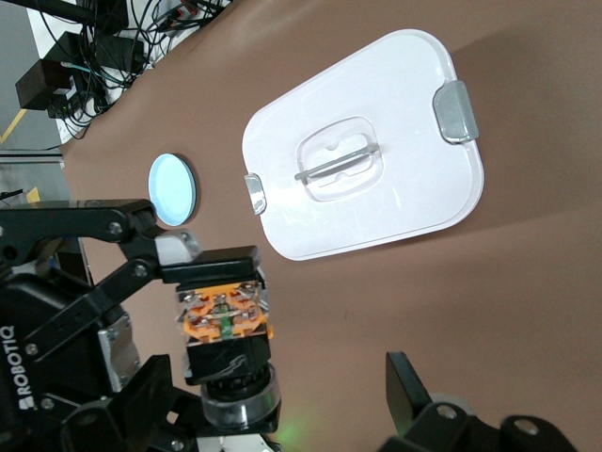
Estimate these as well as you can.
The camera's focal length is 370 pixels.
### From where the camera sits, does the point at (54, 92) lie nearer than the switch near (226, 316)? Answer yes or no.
No

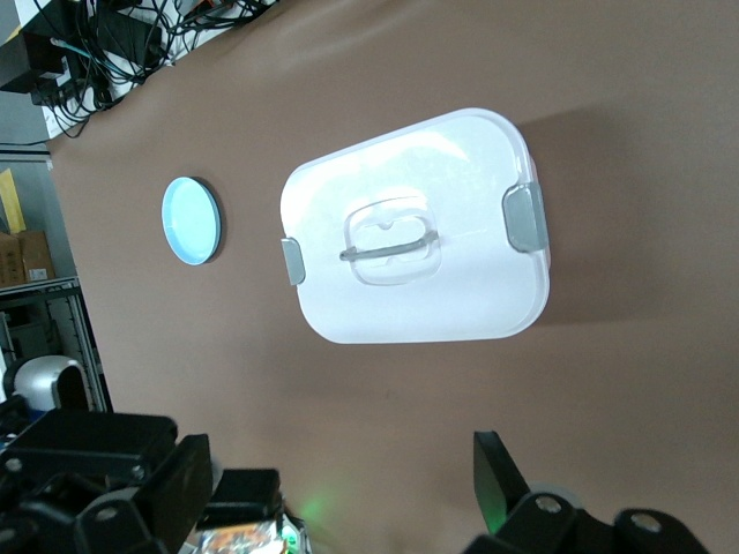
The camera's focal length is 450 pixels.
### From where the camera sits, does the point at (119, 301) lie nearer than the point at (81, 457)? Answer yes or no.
No

